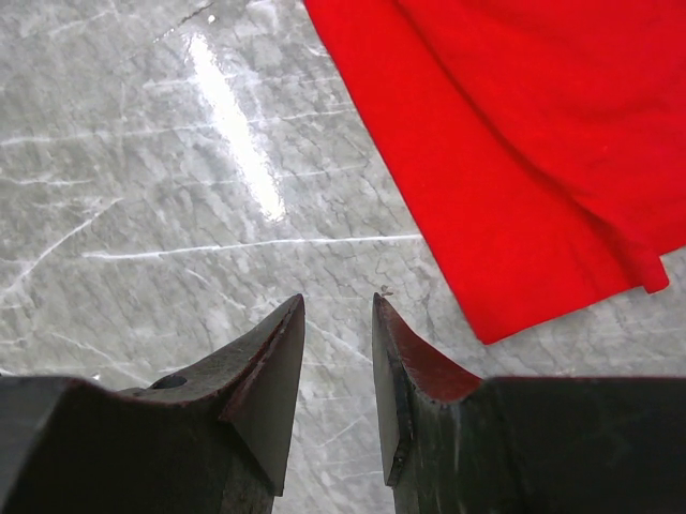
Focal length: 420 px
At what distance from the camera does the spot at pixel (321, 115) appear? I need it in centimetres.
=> 24.6
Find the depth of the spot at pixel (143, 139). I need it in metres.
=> 0.268
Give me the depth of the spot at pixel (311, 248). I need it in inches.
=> 10.0
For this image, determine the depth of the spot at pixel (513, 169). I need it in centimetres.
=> 22.8
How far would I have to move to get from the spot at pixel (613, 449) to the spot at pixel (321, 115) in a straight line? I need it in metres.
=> 0.239
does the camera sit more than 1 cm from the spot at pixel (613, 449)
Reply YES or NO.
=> YES
